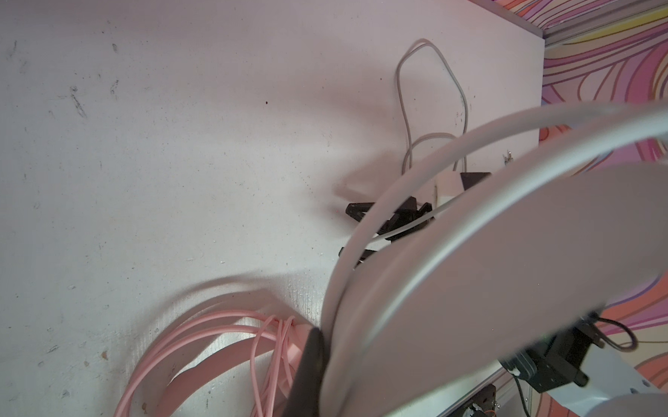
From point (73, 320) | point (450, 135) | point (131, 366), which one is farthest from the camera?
point (450, 135)

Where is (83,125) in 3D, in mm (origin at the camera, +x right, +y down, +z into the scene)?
(-201, -63, 194)

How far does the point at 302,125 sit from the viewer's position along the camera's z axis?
292 millimetres

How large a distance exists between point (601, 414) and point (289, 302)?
320 mm

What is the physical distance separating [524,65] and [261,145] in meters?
0.589

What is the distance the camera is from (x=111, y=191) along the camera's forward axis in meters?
0.209

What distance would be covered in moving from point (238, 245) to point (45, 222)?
0.485ft

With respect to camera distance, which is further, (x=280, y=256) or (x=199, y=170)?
(x=280, y=256)

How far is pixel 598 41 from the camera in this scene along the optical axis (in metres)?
0.549

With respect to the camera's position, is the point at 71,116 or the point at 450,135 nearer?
the point at 71,116

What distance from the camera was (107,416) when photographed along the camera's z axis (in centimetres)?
22.5

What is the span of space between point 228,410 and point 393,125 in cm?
38.8

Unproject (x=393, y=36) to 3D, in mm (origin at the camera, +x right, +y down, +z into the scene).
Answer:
(82, -224, 347)

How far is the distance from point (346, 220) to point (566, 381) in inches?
10.57

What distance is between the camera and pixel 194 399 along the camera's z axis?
0.263 metres

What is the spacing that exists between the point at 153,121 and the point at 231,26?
115 mm

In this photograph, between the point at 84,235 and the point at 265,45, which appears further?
the point at 265,45

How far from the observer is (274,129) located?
27.5 cm

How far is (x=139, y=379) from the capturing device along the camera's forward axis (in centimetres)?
21.0

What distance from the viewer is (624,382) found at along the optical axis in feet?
0.831

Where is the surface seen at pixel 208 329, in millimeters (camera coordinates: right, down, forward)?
(-112, 100, 225)

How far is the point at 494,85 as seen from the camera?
0.486 meters

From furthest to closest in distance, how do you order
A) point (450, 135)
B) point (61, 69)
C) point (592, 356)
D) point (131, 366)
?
point (450, 135)
point (592, 356)
point (131, 366)
point (61, 69)
